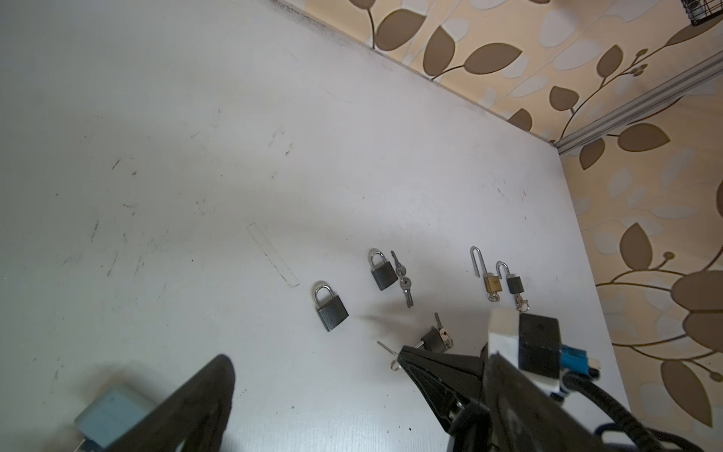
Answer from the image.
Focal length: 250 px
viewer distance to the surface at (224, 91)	343 mm
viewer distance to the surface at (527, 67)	577 mm
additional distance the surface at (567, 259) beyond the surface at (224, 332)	348 mm
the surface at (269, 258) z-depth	305 mm
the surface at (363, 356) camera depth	322 mm
